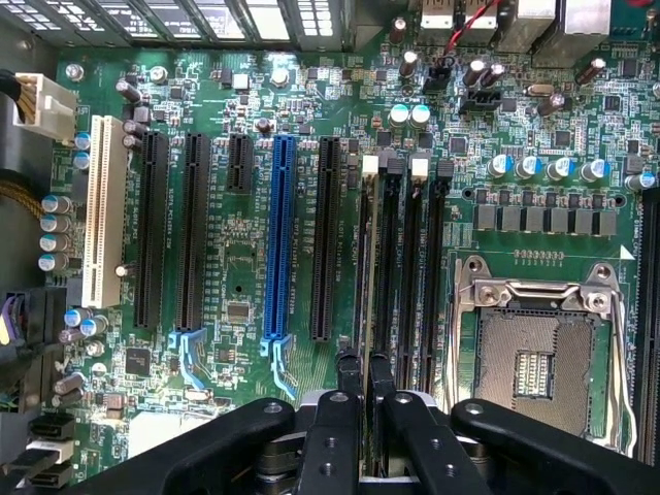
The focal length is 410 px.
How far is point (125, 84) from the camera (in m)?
0.183
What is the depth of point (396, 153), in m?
0.184
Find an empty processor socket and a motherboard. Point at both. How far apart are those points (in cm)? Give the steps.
Empty processor socket: pixel (537, 356), depth: about 18.1 cm
Motherboard: pixel (237, 238), depth: about 19.1 cm
Gap across the image: about 14.6 cm
Depth gap = 19.1 - 18.1 = 1.0 cm
Total distance = sqrt(gap across the image^2 + depth gap^2) = sqrt(14.6^2 + 1.0^2) = 14.6 cm
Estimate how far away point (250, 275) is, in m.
0.191
